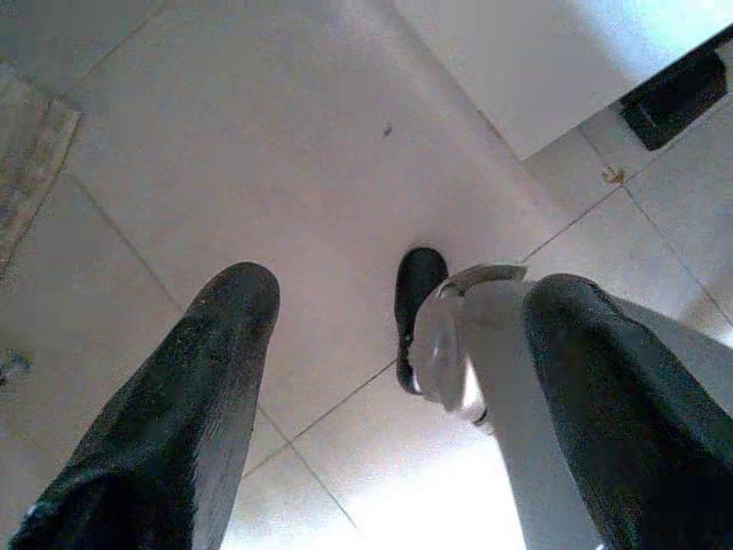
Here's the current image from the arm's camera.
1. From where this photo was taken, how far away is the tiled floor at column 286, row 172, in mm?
Around 619 millimetres.
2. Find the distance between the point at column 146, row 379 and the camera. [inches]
Around 2.5 inches.
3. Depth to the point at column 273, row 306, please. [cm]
Around 10.0 centimetres.
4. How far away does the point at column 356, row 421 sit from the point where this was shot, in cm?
Around 63.4 centimetres.
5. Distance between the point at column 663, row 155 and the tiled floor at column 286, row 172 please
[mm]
Around 493 millimetres.
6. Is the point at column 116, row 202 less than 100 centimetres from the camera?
Yes.
